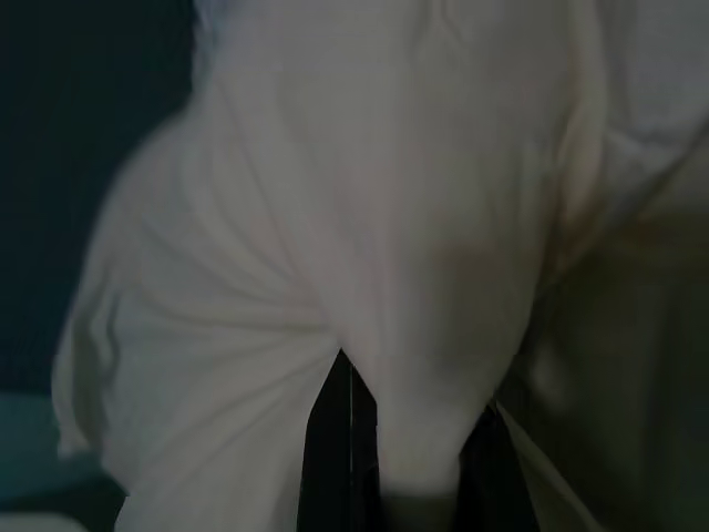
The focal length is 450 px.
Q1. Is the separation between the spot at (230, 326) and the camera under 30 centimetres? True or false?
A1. true

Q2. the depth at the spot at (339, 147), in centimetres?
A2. About 8.1 centimetres.

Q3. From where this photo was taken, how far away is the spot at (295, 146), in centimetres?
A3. 8.9 centimetres, roughly.

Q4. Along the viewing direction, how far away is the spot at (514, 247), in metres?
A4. It's 0.072 metres away.

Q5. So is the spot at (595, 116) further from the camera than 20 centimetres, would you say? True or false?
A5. false

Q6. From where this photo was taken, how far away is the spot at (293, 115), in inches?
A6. I'd say 3.7 inches.

